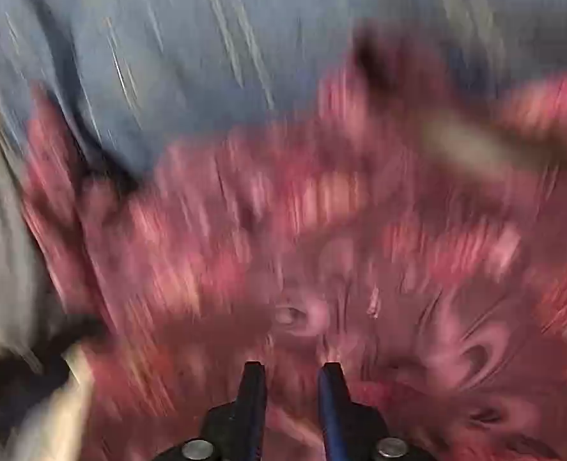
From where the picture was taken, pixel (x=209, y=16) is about 23 centimeters away.
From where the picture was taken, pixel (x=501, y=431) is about 9 centimeters away.
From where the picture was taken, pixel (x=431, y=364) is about 11 centimeters away.
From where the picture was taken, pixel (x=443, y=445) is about 9 centimeters away.
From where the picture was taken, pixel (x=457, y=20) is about 16 centimeters away.
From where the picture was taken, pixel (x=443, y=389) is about 10 centimeters away.
